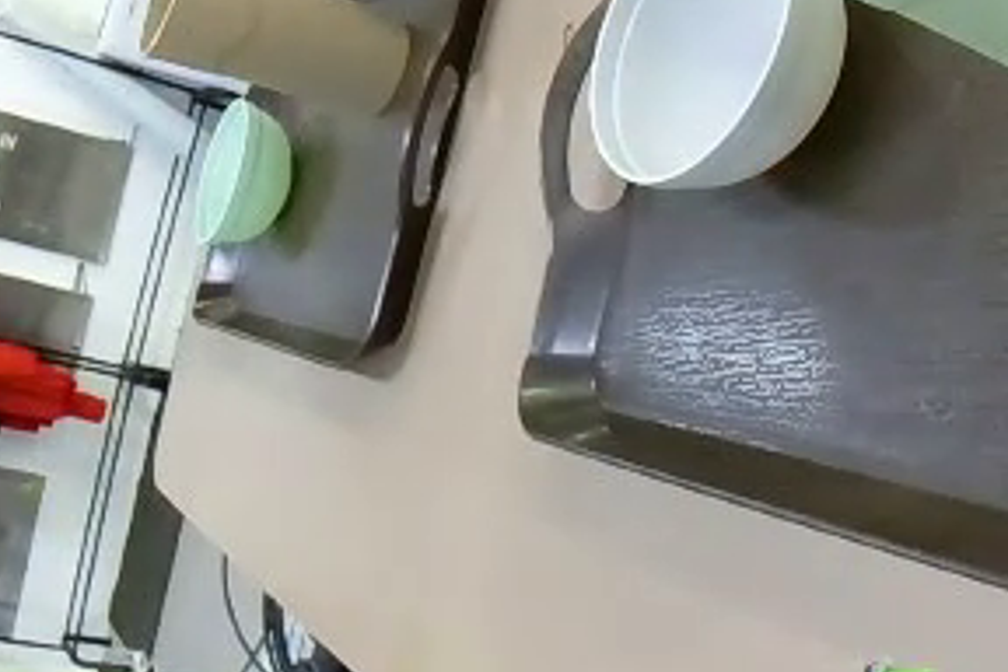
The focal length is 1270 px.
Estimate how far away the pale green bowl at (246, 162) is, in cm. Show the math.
Real size ≈ 10.3 cm
Opposite edges: (224, 244), (268, 112)
Apparent size = √((268 − 224)² + (244 − 112)²) = 139 px
Depth = focal length × real size ÷ apparent size = 1270 × 10.3 ÷ 139 = 94.1 cm
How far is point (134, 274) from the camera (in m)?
4.410
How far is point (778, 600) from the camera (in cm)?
41.5
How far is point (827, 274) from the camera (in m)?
0.422
